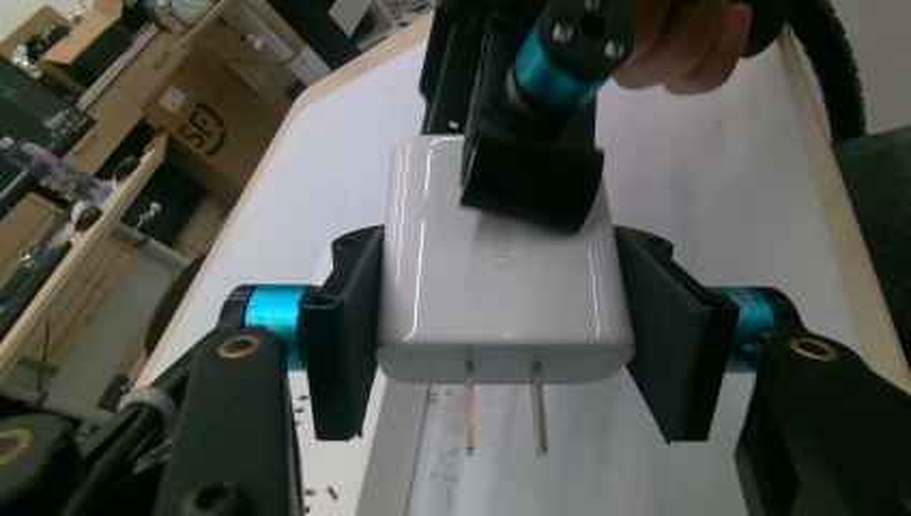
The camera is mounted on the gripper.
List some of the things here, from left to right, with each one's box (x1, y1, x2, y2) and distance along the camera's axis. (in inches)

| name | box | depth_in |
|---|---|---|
| black keyboard | [0, 243, 71, 338] | 48.9 |
| brown cardboard box | [0, 194, 56, 286] | 77.2 |
| brown cardboard box | [43, 0, 122, 64] | 82.0 |
| brown cardboard box | [144, 43, 281, 202] | 94.1 |

